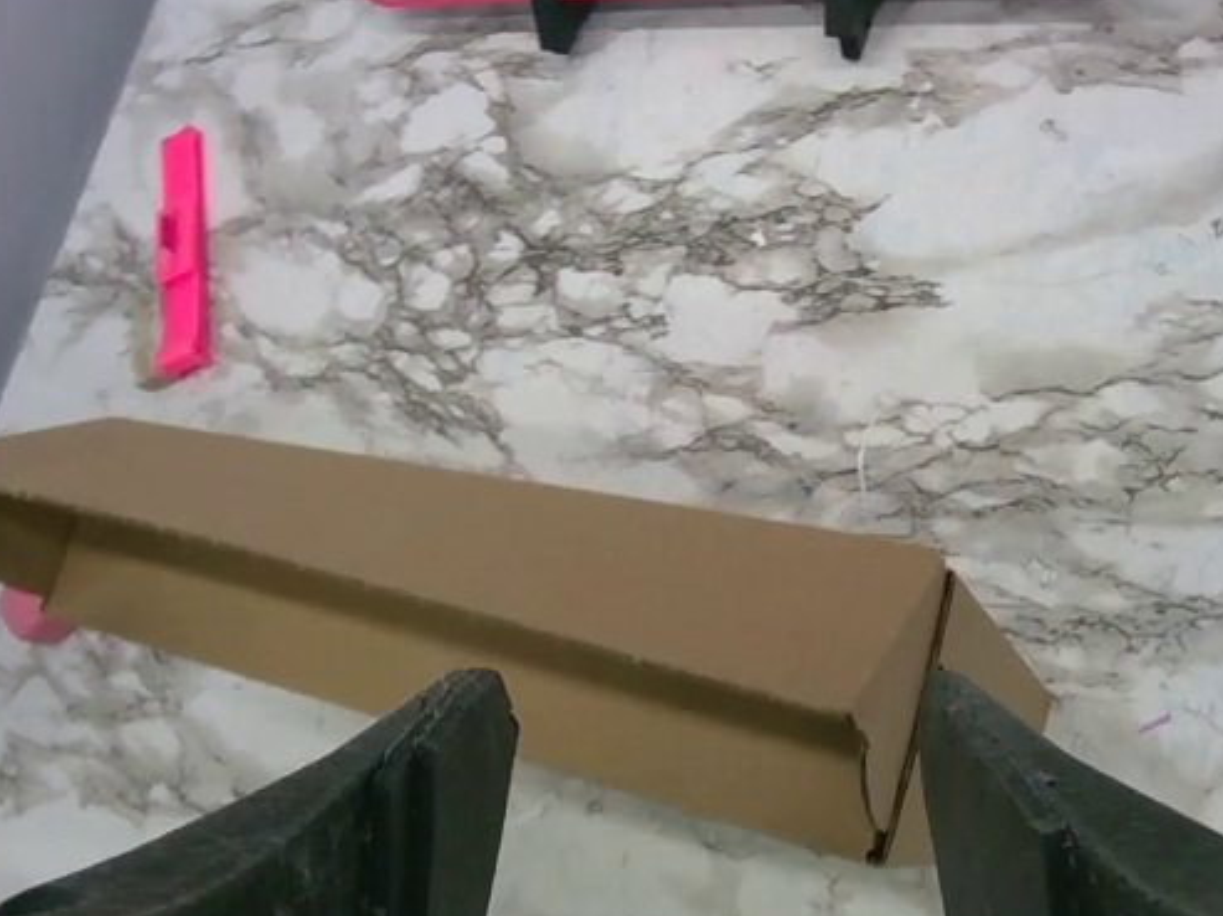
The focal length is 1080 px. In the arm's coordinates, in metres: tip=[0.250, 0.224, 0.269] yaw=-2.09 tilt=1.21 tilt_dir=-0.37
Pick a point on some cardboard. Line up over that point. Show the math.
Cardboard: pixel (715, 644)
Where the gripper would land: (800, 733)
Gap right in the image ≈ -0.018 m
Gap up in the image ≈ 0.018 m
Image right, in the arm's axes = (cos(yaw), sin(yaw)) = (cos(-2.09), sin(-2.09)) = (-0.496, -0.868)
Image up, in the arm's axes = (-sin(yaw), cos(yaw)) = (0.868, -0.496)
Move = gap right · image right + gap up · image up = -0.018 · (-0.496, -0.868) + 0.018 · (0.868, -0.496) = (0.025, 0.007) m
Target = tip + move = (0.250, 0.224) + (0.025, 0.007) = (0.275, 0.231) m
Length of the move = √(0.025² + 0.007²) = 0.026 m
Lined up already (within 0.02 m)? 0.026 ≥ 0.02, so no
